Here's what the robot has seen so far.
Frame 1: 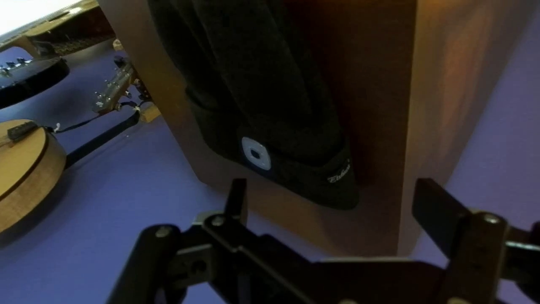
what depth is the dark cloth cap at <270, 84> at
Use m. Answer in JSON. {"answer_m": 0.200}
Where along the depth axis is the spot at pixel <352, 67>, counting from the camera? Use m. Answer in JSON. {"answer_m": 0.197}
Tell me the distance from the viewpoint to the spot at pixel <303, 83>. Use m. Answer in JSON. {"answer_m": 0.201}
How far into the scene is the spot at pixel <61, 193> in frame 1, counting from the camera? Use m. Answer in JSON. {"answer_m": 0.657}
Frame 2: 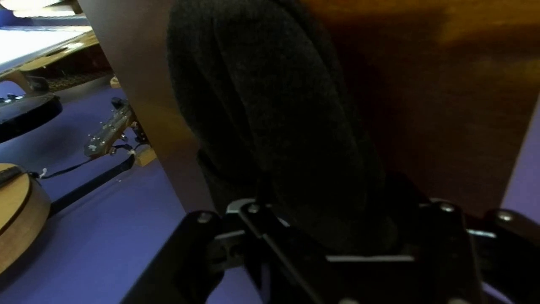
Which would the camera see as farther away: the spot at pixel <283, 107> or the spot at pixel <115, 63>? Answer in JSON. {"answer": "spot at pixel <115, 63>"}
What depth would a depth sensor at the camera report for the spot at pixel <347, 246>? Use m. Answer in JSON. {"answer_m": 0.179}
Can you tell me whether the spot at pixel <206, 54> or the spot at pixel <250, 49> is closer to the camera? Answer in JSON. {"answer": "spot at pixel <250, 49>"}
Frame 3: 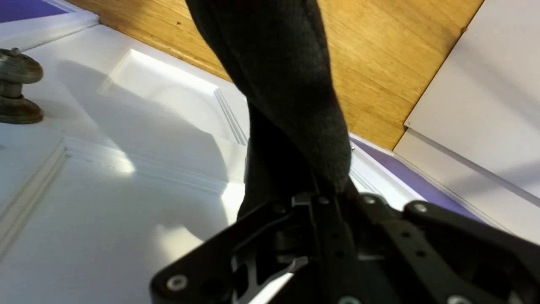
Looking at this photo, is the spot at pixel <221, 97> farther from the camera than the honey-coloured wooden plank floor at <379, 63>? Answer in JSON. {"answer": false}
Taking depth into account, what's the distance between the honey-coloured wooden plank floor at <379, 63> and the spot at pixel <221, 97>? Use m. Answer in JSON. {"answer_m": 0.862}
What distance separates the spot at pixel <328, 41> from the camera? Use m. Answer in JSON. {"answer_m": 1.318}
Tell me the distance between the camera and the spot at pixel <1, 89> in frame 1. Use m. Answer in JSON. {"answer_m": 0.833}
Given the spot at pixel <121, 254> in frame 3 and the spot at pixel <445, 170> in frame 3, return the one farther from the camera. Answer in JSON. {"answer": "spot at pixel <445, 170> in frame 3"}
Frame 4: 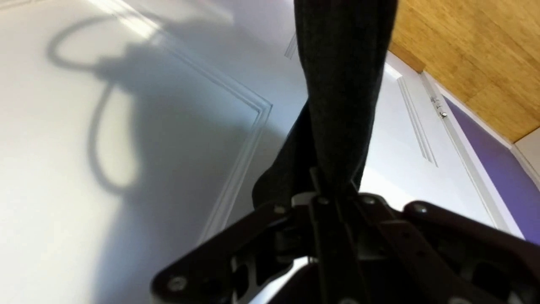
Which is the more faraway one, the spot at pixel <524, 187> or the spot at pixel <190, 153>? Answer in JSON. {"answer": "spot at pixel <524, 187>"}
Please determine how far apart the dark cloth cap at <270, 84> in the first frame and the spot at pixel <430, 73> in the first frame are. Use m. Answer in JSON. {"answer_m": 0.107}
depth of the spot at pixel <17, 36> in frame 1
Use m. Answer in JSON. {"answer_m": 1.227}
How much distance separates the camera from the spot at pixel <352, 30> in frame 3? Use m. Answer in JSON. {"answer_m": 1.326}
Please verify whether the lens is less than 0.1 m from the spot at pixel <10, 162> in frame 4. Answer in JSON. {"answer": false}
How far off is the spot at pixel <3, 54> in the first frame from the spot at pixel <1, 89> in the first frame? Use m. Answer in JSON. {"answer_m": 0.560}
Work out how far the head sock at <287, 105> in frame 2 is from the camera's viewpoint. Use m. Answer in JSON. {"answer_m": 0.144}
